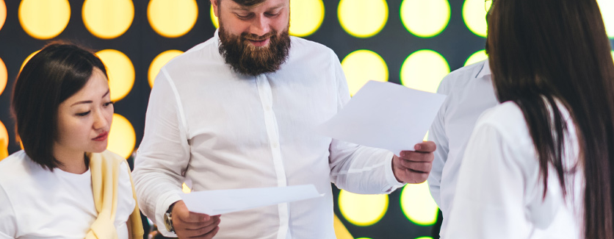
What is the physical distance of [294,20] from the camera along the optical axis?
18.7 feet

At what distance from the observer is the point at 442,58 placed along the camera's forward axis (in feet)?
19.0

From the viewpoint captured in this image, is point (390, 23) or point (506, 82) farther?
point (390, 23)

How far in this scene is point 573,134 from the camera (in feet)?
3.80

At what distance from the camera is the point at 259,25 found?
1.87 meters

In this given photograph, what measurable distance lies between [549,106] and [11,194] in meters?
1.21

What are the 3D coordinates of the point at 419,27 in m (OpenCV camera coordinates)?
(0.81, -0.66, 5.79)

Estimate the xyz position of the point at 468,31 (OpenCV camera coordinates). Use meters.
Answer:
(1.17, -0.63, 5.82)

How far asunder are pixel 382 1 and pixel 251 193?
4.39m

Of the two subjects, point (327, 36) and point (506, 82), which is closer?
point (506, 82)

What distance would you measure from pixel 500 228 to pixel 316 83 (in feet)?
3.13

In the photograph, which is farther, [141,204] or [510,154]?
[141,204]

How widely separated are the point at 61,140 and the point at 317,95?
62 cm

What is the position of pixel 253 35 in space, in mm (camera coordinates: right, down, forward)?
(-126, -196, 1895)

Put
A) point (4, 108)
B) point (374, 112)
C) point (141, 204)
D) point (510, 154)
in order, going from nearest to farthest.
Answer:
point (510, 154) → point (374, 112) → point (141, 204) → point (4, 108)

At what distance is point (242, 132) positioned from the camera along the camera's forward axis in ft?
6.27

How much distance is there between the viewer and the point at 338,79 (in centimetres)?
209

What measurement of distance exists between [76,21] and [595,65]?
196 inches

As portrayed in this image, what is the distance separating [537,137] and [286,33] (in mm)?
934

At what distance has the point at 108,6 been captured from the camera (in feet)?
18.7

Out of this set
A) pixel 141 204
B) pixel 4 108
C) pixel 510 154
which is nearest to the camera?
pixel 510 154

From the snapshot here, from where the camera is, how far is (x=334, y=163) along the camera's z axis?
6.74 ft

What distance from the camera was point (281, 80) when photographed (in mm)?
1968
